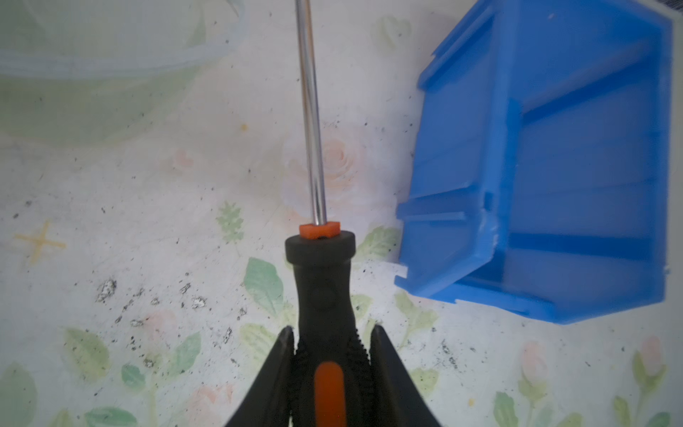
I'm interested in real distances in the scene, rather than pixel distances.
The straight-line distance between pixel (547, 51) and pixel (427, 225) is 0.193 meters.
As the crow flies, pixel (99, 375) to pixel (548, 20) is 0.449 meters.
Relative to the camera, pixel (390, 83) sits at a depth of 0.262 meters.
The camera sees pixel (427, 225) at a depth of 0.199 meters.
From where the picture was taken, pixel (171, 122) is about 0.215 meters away.
